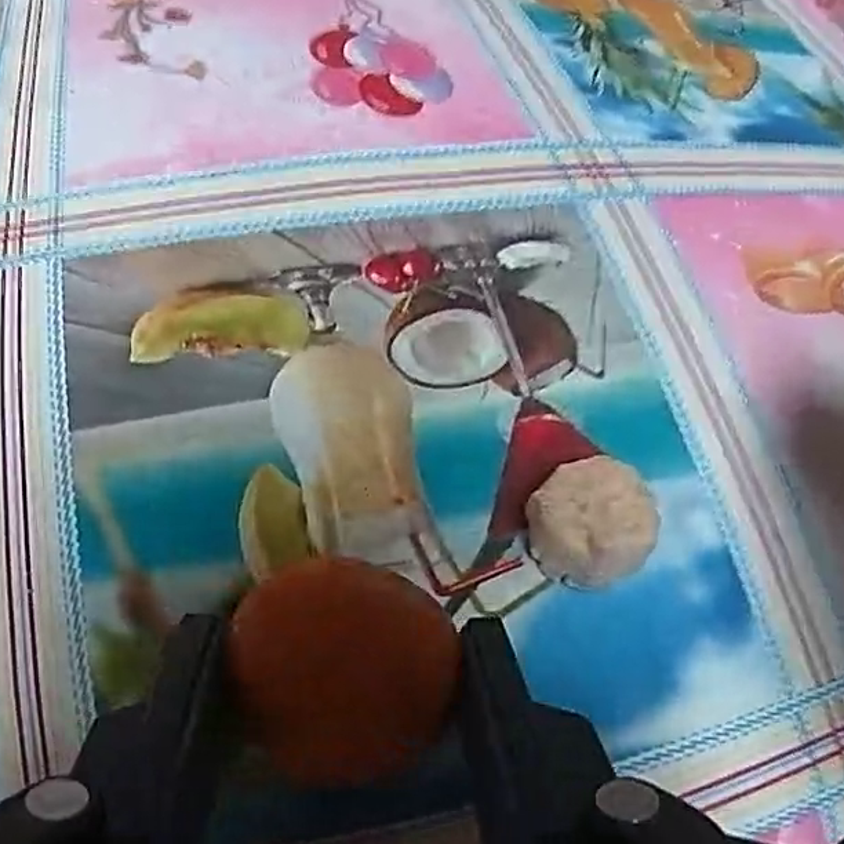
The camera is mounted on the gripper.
In image terms, the vertical direction the darker orange tangerine must move to reach the pale meatball is up.
If the robot picked up the pale meatball, it would carry it to the darker orange tangerine by moving it to the left in the frame.
